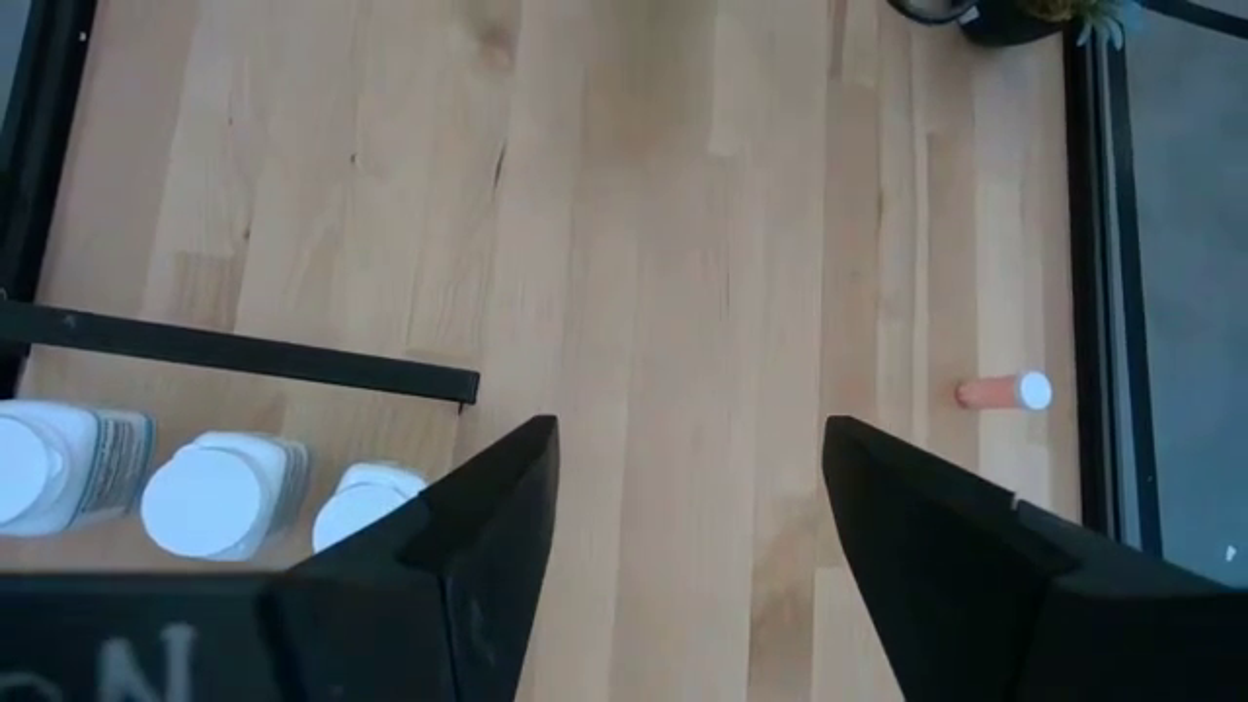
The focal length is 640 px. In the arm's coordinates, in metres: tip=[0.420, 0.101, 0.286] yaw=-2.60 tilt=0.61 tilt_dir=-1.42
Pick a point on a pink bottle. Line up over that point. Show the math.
Pink bottle: at (1020, 390)
Going straight down, the gripper lands at: (514, 467)
Offset right in the image: about 0.334 m
Offset up in the image: about 0.052 m
Image right, in the arm's axes = (cos(yaw), sin(yaw)) = (cos(-2.60), sin(-2.60)) = (-0.857, -0.516)
Image up, in the arm's axes = (-sin(yaw), cos(yaw)) = (0.516, -0.857)
Move = offset right * image right + offset up * image up = 0.334 * (-0.857, -0.516) + 0.052 * (0.516, -0.857) = (-0.259, -0.217) m
New position = tip + move = (0.420, 0.101) + (-0.259, -0.217) = (0.161, -0.116) m
Length of the move = sqrt((-0.259)^2 + (-0.217)^2) = 0.338 m
Lined up before the move (within 0.02 m)? 0.338 >= 0.02, so no
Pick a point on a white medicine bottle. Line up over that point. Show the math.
White medicine bottle: at (379, 484)
Going straight down, the gripper lands at: (514, 467)
Offset right in the image: about -0.065 m
Offset up in the image: about -0.009 m
Image right, in the arm's axes = (cos(yaw), sin(yaw)) = (cos(-2.60), sin(-2.60)) = (-0.857, -0.516)
Image up, in the arm's axes = (-sin(yaw), cos(yaw)) = (0.516, -0.857)
Move = offset right * image right + offset up * image up = -0.065 * (-0.857, -0.516) + (-0.009) * (0.516, -0.857) = (0.051, 0.041) m
New position = tip + move = (0.420, 0.101) + (0.051, 0.041) = (0.471, 0.142) m
Length of the move = sqrt(0.051^2 + 0.041^2) = 0.065 m
Lined up before the move (within 0.02 m)? 0.065 >= 0.02, so no
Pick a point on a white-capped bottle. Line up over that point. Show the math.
White-capped bottle: at (223, 496)
Going straight down, the gripper lands at: (514, 467)
Offset right in the image: about -0.119 m
Offset up in the image: about -0.014 m
Image right, in the arm's axes = (cos(yaw), sin(yaw)) = (cos(-2.60), sin(-2.60)) = (-0.857, -0.516)
Image up, in the arm's axes = (-sin(yaw), cos(yaw)) = (0.516, -0.857)
Move = offset right * image right + offset up * image up = -0.119 * (-0.857, -0.516) + (-0.014) * (0.516, -0.857) = (0.095, 0.073) m
New position = tip + move = (0.420, 0.101) + (0.095, 0.073) = (0.515, 0.174) m
Length of the move = sqrt(0.095^2 + 0.073^2) = 0.120 m
Lined up before the move (within 0.02 m)? 0.120 >= 0.02, so no
